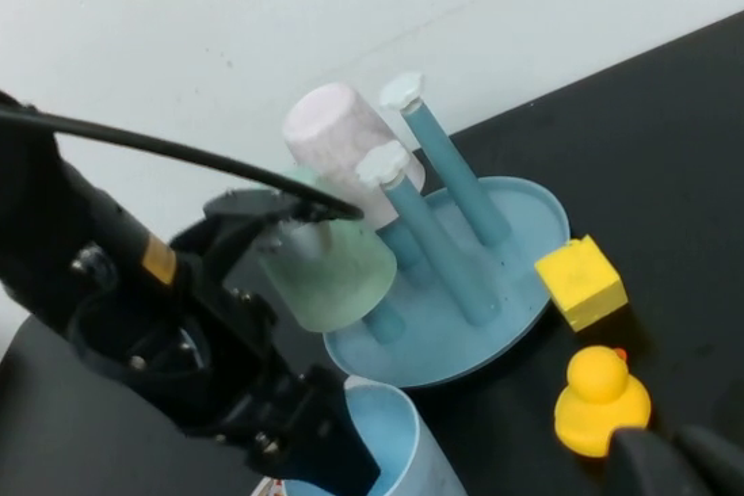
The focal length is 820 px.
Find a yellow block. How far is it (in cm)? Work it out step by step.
Pixel: (584, 283)
Edge pixels: (562, 248), (603, 316)
Size in the image = sqrt((603 - 562)^2 + (316 - 248)^2) = 79 px
Physical size: about 3.9 cm
Depth = focal length * physical size / size in the image = 820 * 3.9 / 79 = 40.5 cm
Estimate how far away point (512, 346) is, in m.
0.43
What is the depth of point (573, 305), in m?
0.40
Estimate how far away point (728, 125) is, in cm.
45.6
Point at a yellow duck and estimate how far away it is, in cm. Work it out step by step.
Pixel: (602, 399)
Edge pixels: (556, 429), (630, 375)
Size in the image = sqrt((630 - 556)^2 + (429 - 375)^2) = 92 px
Physical size: about 4.0 cm
Depth = focal length * physical size / size in the image = 820 * 4.0 / 92 = 35.7 cm
